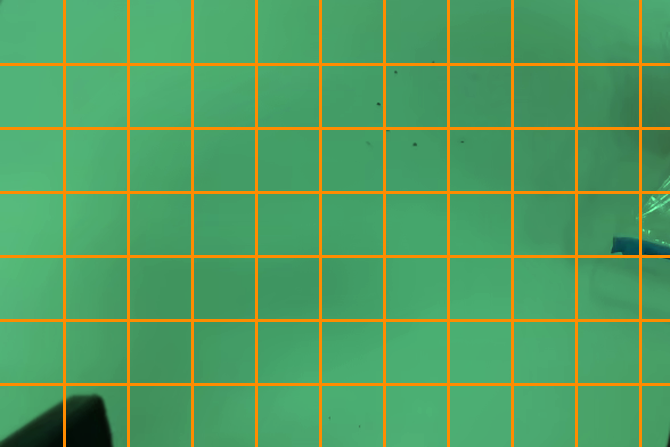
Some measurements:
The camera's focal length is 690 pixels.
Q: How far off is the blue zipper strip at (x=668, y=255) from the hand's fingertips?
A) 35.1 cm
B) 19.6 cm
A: A)
